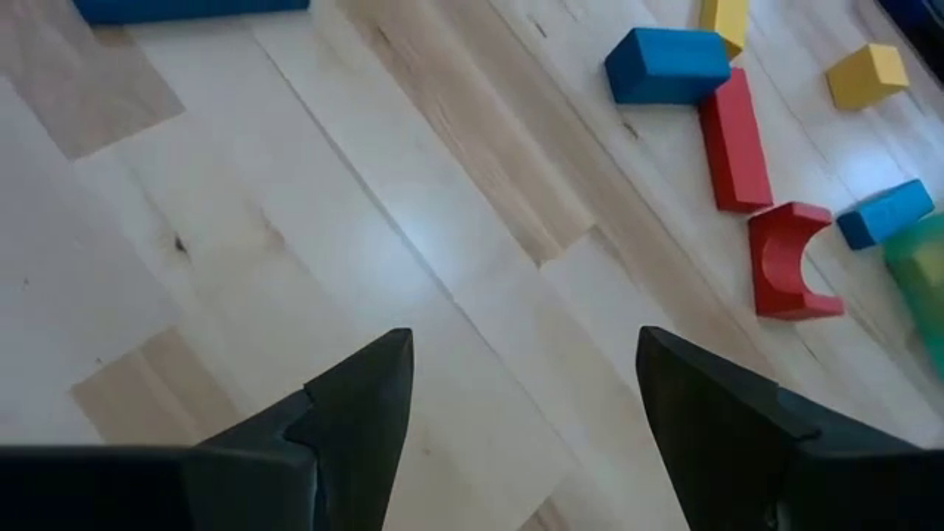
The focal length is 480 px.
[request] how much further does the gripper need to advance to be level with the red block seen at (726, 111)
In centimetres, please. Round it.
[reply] roughly 20 centimetres
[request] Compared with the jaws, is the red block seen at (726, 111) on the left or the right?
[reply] right
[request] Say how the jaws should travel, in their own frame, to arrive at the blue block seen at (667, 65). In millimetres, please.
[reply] right 89 millimetres / up 68 millimetres / forward 180 millimetres
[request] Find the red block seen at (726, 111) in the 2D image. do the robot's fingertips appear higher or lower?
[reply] lower
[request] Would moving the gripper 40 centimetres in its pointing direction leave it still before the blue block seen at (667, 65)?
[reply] no
